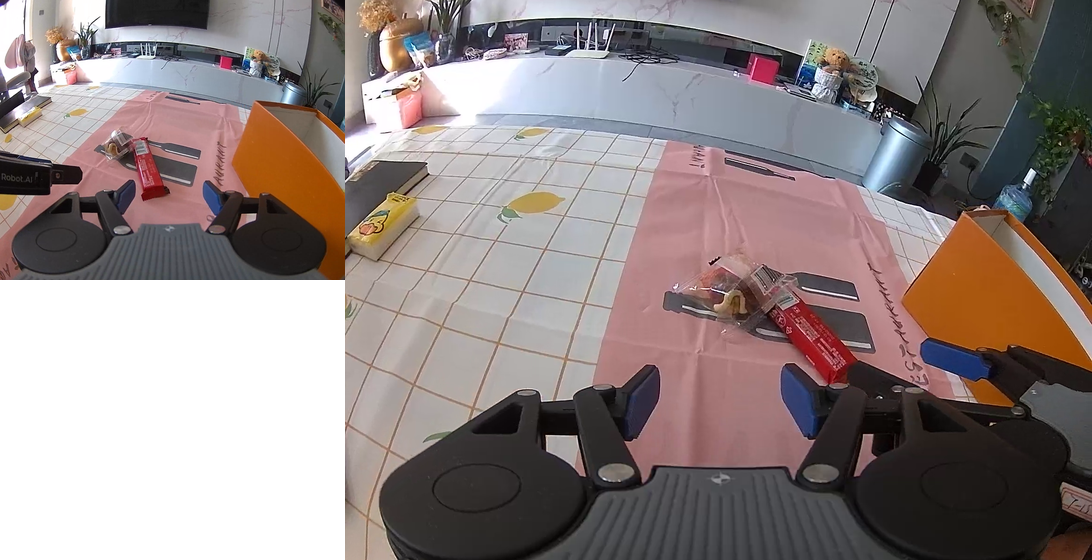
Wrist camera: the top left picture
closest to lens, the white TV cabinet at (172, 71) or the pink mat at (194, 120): the pink mat
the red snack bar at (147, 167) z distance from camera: 21 centimeters
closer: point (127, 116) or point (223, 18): point (127, 116)
